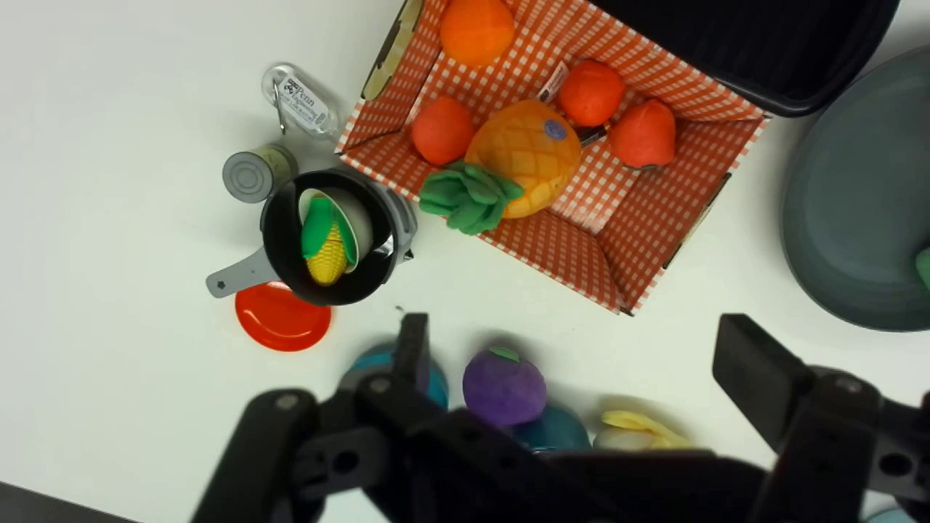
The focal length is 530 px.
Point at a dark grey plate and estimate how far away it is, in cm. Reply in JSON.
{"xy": [857, 193], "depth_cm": 47.8}
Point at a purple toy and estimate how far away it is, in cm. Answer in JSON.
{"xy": [502, 380], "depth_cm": 50.3}
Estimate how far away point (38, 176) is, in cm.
51.5
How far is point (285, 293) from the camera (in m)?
0.539
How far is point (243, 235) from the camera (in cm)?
52.4
